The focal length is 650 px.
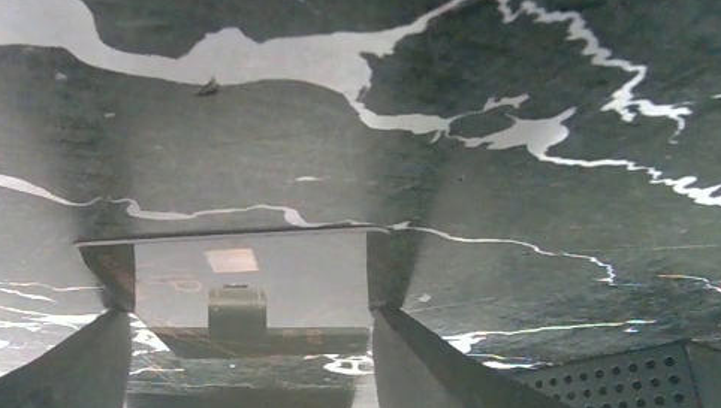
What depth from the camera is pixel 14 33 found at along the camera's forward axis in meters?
0.059

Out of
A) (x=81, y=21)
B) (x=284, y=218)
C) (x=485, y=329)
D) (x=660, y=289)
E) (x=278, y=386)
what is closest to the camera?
(x=81, y=21)

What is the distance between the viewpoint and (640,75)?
75mm

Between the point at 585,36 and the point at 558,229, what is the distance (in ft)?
0.163

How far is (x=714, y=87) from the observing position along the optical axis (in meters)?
0.079

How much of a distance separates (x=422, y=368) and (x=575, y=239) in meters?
0.035

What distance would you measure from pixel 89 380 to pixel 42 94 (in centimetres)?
5.7

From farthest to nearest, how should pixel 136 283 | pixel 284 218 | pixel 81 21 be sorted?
1. pixel 136 283
2. pixel 284 218
3. pixel 81 21

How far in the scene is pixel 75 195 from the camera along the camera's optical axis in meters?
0.088

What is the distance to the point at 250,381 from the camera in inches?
8.53

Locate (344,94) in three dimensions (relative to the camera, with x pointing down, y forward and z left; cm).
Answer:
(-1.2, 7.3, 0.2)

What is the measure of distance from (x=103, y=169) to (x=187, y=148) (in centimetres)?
1.3

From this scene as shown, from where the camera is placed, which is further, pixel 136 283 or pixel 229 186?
pixel 136 283

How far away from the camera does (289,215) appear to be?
0.099m

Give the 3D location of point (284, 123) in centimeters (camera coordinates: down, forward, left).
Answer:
(-1.0, 7.7, 0.9)

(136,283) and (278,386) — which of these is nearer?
(136,283)

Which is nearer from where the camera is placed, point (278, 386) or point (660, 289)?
point (660, 289)

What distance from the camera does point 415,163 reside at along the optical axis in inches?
3.49

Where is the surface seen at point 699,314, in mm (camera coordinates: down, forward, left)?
(27, 167, -80)

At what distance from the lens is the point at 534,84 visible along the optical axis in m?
0.075

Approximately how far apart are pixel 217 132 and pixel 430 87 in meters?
0.025

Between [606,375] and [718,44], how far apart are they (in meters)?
0.150

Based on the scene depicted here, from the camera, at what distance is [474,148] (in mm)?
86
